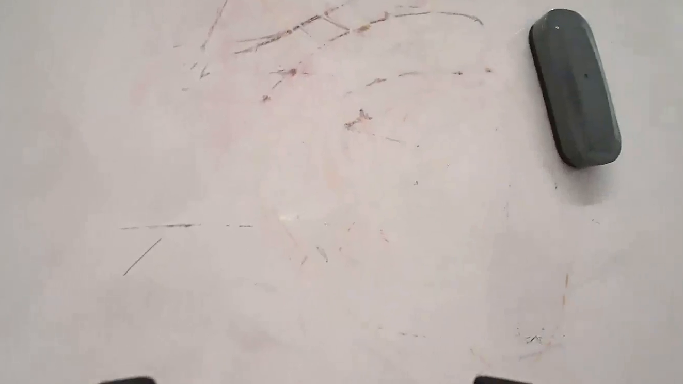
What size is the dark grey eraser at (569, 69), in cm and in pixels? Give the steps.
Actual size ≈ 12.4 cm
Endpoints: (554, 10), (595, 165)
Size in the image = √((595 − 554)² + (165 − 10)²) = 160 px
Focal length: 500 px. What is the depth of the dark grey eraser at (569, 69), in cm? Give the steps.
Distance = focal length × actual size / size in the image = 500 × 12.4 / 160 = 38.8 cm
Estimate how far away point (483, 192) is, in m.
0.348
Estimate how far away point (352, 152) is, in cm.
31.0
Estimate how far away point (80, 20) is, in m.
0.251
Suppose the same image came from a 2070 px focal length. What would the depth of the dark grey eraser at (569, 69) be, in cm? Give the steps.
Distance = focal length × actual size / size in the image = 2070 × 12.4 / 160 = 160.4 cm
